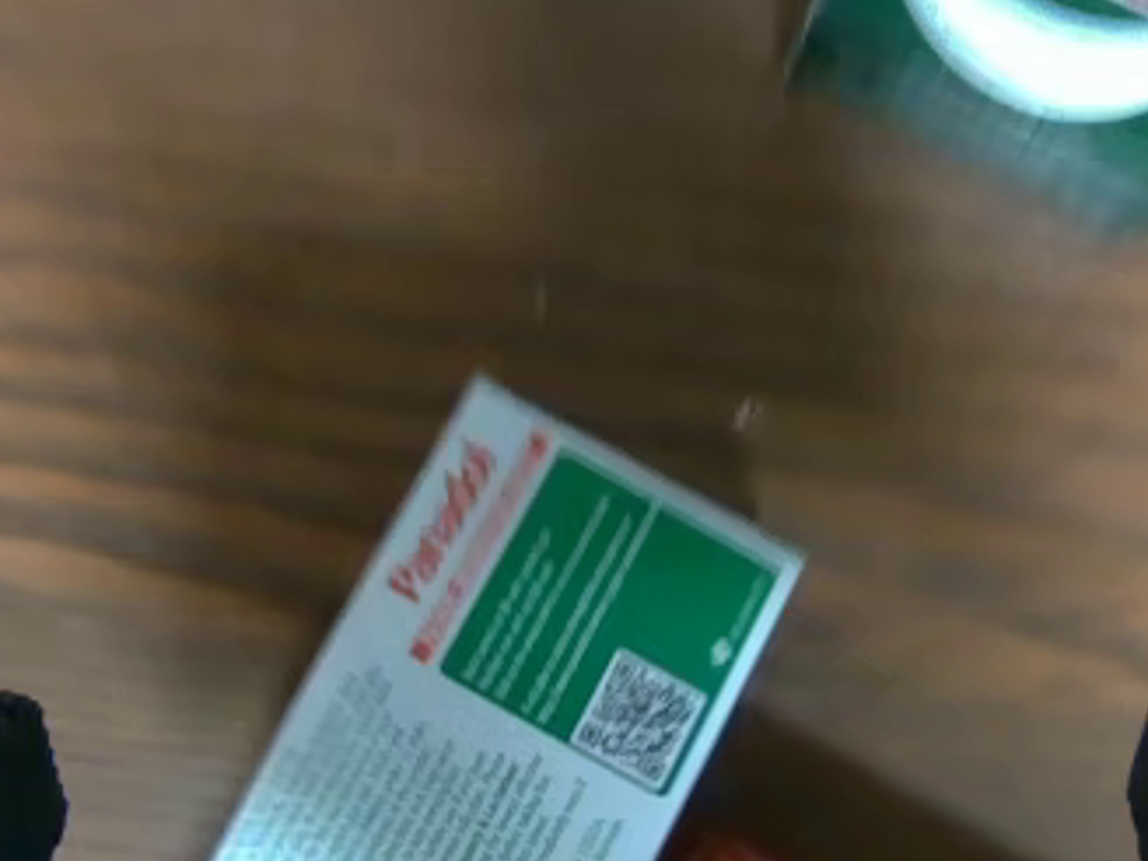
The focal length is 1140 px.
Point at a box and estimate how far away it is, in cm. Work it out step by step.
Pixel: (516, 694)
Endpoints: (313, 670), (656, 852)
Apparent size = sqrt((656 - 313)^2 + (852 - 670)^2) = 388 px
Physical size ≈ 5.0 cm
Distance from the camera = focal length * physical size / apparent size = 1140 * 5.0 / 388 = 14.7 cm
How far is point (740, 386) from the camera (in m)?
0.18
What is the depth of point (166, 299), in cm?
18.4
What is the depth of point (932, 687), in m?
0.17
